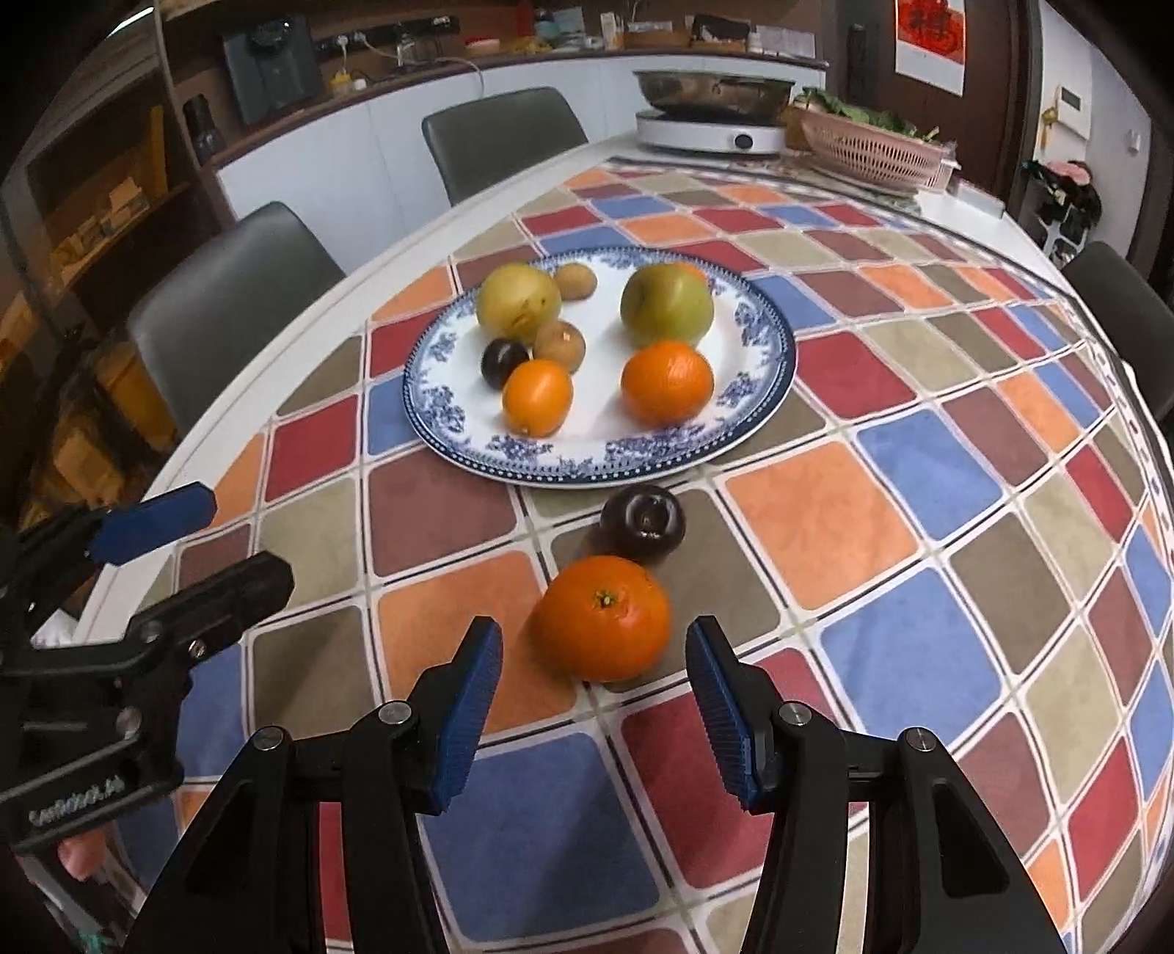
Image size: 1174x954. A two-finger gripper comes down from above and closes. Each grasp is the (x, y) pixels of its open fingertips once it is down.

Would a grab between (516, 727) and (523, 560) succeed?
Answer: No

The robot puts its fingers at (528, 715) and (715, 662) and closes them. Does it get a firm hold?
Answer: No

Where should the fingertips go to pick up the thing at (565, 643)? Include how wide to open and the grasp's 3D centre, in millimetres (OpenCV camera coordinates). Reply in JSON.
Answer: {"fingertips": [[516, 655], [695, 606]], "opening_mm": 63, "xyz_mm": [4, 42, 147]}

